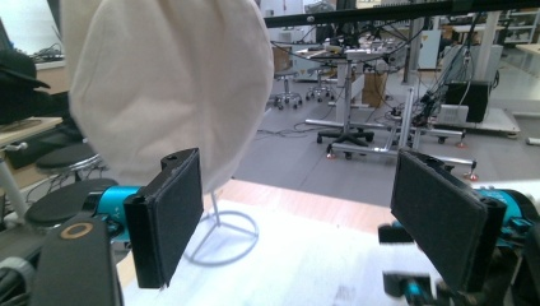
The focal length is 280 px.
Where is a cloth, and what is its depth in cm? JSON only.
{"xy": [170, 59], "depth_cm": 25.6}
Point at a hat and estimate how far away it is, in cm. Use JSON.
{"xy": [17, 66], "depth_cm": 120.0}
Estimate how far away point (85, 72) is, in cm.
23.5
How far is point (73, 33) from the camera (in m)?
0.24
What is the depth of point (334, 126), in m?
2.80
